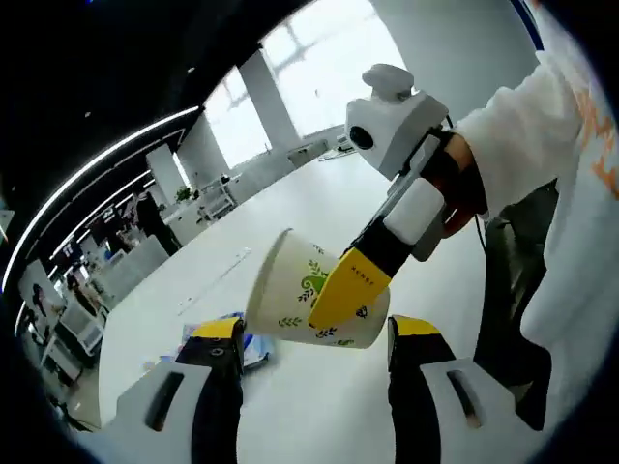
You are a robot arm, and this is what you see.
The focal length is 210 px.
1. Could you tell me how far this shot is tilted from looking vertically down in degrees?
64 degrees
